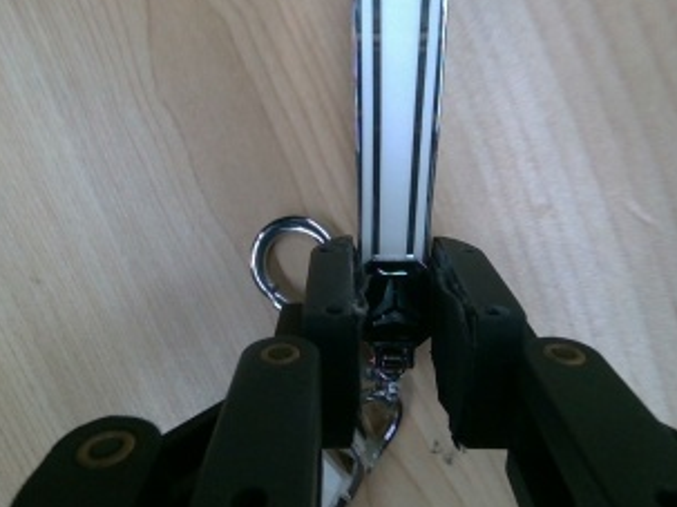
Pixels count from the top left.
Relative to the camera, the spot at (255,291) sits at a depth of twelve centimetres.
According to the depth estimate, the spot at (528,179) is eleven centimetres from the camera.
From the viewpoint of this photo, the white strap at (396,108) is eight centimetres away.
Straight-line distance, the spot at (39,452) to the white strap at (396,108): thirteen centimetres.
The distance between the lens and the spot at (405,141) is eight centimetres.
